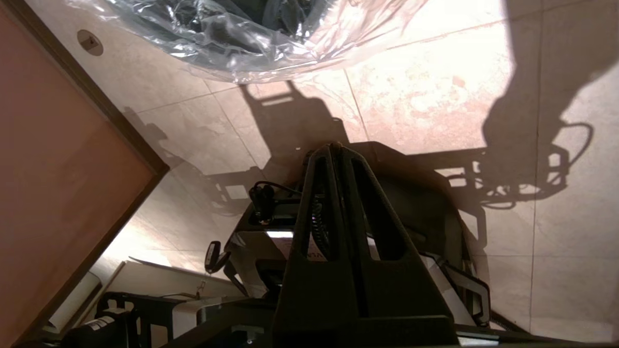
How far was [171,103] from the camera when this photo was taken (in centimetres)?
79.7

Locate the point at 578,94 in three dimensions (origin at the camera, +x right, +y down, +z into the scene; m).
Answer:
(0.434, -0.128, 0.527)

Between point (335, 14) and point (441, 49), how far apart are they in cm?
34.2

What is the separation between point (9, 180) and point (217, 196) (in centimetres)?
48.1

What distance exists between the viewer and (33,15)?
709 mm

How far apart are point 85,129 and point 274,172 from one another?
459 mm

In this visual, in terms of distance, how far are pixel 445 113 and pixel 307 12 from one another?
0.419 m

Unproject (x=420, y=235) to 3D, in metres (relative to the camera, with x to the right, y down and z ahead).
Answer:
(0.192, 0.106, 0.577)

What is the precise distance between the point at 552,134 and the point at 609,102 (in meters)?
0.090

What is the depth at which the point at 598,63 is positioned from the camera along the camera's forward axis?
1.603ft

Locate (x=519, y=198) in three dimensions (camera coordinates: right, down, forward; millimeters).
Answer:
(450, 53, 709)

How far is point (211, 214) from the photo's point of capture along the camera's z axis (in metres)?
1.108

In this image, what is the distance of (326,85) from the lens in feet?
2.118

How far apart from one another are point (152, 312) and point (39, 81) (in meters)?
0.548

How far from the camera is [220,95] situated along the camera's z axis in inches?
29.08

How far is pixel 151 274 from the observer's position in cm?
153.5

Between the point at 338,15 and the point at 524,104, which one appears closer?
the point at 338,15

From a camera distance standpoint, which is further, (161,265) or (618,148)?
(161,265)

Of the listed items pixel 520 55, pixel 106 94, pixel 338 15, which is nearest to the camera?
pixel 338 15

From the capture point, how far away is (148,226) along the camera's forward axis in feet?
4.253

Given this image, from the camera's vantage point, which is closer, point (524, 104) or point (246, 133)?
point (524, 104)

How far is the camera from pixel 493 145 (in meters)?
0.636

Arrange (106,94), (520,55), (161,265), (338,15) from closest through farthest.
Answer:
(338,15)
(520,55)
(106,94)
(161,265)
